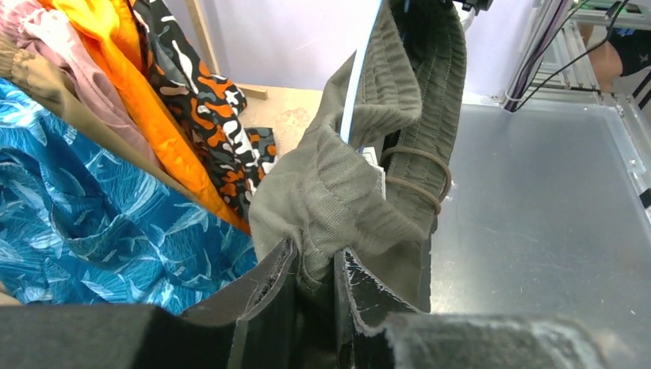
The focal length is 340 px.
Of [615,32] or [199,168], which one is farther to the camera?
[615,32]

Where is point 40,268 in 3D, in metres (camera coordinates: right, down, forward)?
(-0.401, 0.118, 0.483)

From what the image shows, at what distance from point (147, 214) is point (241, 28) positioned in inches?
23.74

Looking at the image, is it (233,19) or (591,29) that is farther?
(591,29)

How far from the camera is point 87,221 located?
37.2 centimetres

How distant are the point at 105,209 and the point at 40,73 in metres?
0.146

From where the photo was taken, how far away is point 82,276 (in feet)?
1.601

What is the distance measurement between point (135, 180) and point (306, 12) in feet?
1.910

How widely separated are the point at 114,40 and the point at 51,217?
0.189 metres

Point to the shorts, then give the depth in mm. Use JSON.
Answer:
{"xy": [349, 186], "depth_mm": 136}

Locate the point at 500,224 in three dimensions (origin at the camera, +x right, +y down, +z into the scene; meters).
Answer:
(0.318, 0.073, 0.606)

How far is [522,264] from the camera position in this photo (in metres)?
0.558

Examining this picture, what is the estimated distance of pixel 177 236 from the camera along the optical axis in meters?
0.413

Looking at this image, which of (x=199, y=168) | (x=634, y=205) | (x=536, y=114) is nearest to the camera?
(x=199, y=168)

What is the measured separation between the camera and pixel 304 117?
31.84 inches

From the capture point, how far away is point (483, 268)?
1.828 ft

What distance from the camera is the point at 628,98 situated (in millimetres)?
791

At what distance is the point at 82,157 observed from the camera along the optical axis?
30.3 centimetres
